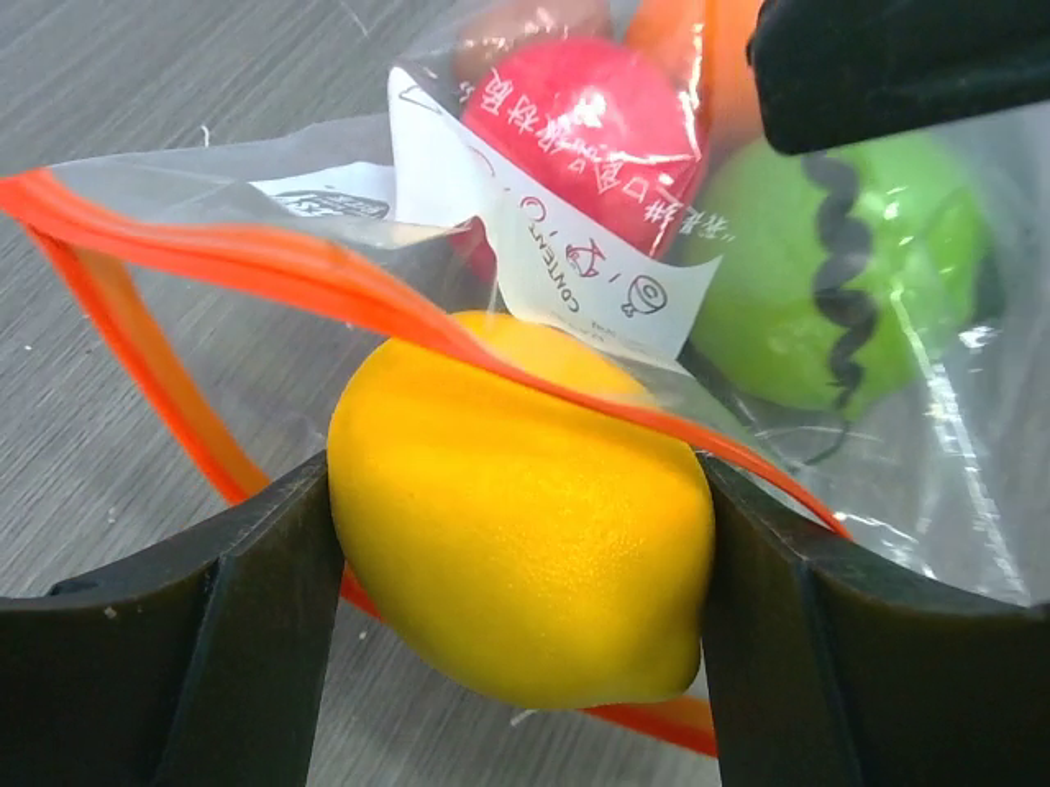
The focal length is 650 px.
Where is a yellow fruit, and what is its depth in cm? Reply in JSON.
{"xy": [527, 533], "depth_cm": 10.1}
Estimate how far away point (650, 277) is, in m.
0.157
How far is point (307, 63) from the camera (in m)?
0.281
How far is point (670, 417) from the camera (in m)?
0.107
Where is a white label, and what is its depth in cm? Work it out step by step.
Location: (570, 277)
Edges: (394, 154), (689, 329)
Size in pixels = √((689 − 394)² + (329 − 154)²) = 343 px
Real size ≈ 8.1 cm
Depth = focal length × real size ÷ size in pixels = 650 × 8.1 ÷ 343 = 15.3 cm
